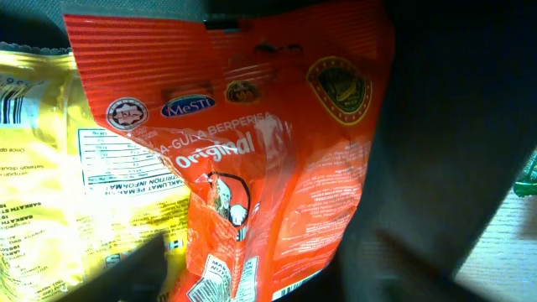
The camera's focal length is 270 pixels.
A stop to keep the yellow packet at x=75, y=176 from being shoved away by the gripper should go on which side of the yellow packet at x=75, y=176, left or right, in the camera's view? Return JSON.

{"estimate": "left"}

Because of the yellow packet at x=75, y=176, which side of the frame is the safe lane, left or right? Return JSON.

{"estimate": "right"}

